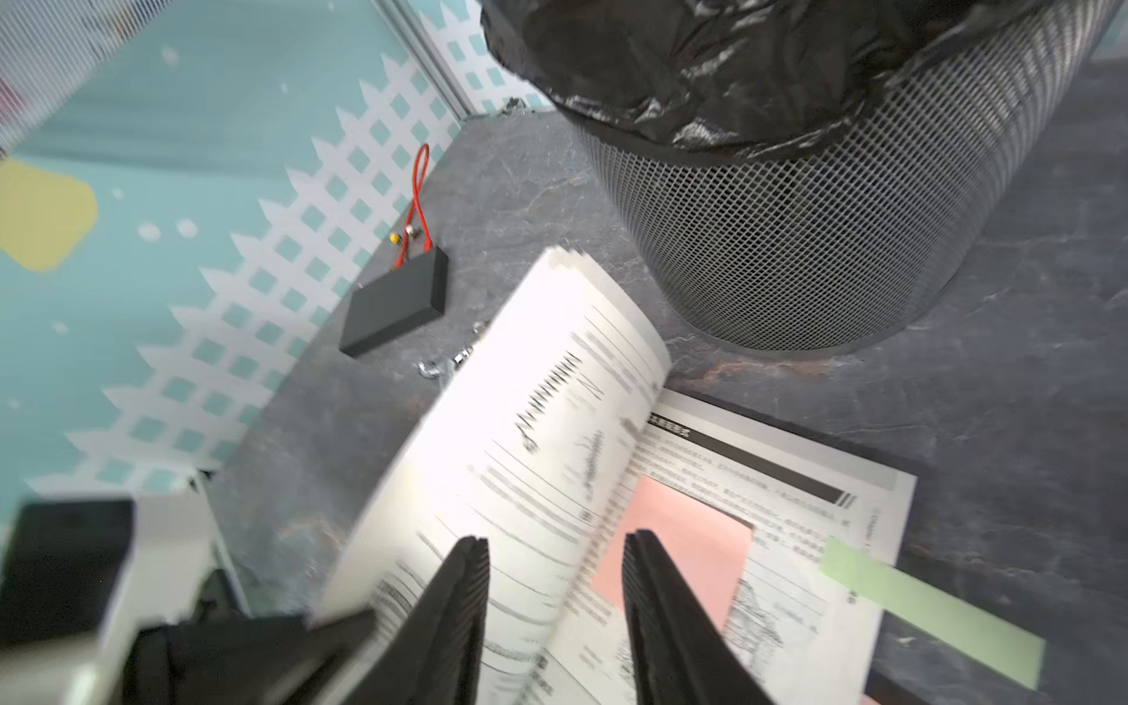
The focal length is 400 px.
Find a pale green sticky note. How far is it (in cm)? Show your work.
Position in the image: (1004, 647)
Endpoints: (924, 630), (943, 591)
Span in pixels = √((943 − 924)² + (630 − 591)²) = 43 px
Real span ≈ 2.1 cm
Depth = focal length × real span / span in pixels = 400 × 2.1 / 43 = 19.5 cm
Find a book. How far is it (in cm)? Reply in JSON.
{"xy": [554, 419], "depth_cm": 22.5}
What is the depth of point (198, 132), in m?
0.515
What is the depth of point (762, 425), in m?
0.267
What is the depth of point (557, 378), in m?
0.226
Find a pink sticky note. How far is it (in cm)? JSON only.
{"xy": [707, 541], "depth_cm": 24.8}
